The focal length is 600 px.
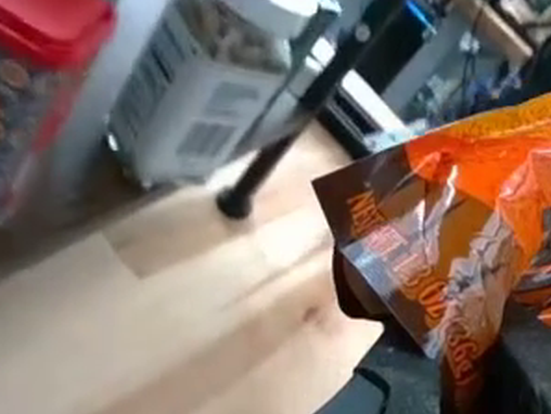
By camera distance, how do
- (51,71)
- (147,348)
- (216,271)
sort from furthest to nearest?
(216,271)
(147,348)
(51,71)

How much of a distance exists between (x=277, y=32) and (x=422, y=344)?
191mm

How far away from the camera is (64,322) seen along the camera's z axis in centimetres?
35.4

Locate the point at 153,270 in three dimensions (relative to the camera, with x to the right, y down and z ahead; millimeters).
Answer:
(-76, 41, 411)

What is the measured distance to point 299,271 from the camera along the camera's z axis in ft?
1.61

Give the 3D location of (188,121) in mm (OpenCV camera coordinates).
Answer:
(-35, -36, 265)

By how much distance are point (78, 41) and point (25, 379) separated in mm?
194

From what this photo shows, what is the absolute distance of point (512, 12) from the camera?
1.93 m

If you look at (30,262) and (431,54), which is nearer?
(30,262)

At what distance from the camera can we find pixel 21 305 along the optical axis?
349mm

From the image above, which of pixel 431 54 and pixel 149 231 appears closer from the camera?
pixel 149 231

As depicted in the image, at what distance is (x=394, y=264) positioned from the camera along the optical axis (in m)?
0.09

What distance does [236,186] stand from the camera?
19.33 inches

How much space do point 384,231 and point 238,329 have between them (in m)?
0.34

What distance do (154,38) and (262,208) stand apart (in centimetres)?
26.3

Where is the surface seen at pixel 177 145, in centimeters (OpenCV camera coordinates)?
(-4.0, -2.6, 27.3)

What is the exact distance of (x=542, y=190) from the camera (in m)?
0.09

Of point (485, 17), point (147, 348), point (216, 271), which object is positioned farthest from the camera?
point (485, 17)

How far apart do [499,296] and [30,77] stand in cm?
15.8

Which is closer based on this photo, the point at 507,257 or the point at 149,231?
the point at 507,257

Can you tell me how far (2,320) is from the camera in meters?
0.34

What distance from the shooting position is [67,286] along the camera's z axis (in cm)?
37.0
